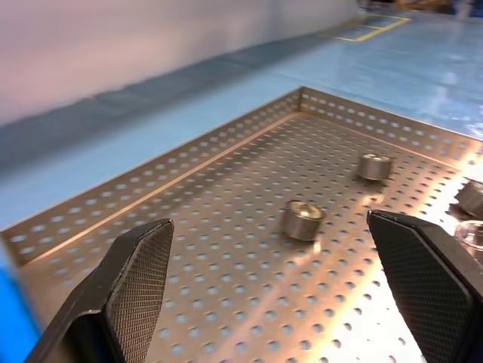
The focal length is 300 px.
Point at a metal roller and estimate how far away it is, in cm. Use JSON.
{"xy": [303, 218], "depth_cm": 25.7}
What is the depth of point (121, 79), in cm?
56.2
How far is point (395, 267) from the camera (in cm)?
8.8
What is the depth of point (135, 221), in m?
0.287
